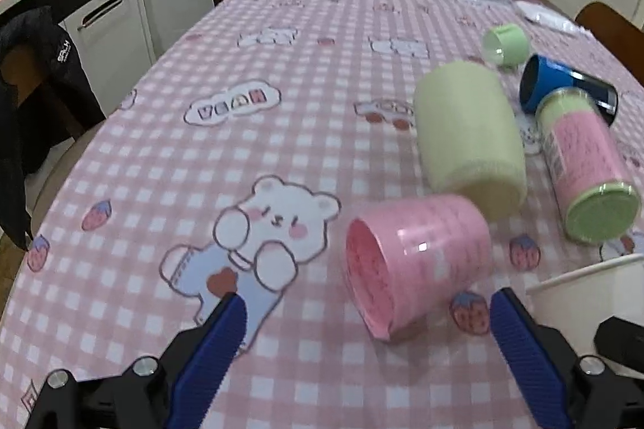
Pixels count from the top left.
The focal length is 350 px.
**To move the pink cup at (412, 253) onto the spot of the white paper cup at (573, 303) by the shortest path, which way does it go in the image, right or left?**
right

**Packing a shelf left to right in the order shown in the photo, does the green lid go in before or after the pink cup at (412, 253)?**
after

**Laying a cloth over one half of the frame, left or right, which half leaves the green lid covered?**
right

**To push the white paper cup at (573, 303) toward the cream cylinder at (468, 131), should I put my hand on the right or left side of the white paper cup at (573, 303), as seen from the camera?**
right

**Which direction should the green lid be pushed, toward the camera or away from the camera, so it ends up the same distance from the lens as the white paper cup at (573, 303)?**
toward the camera

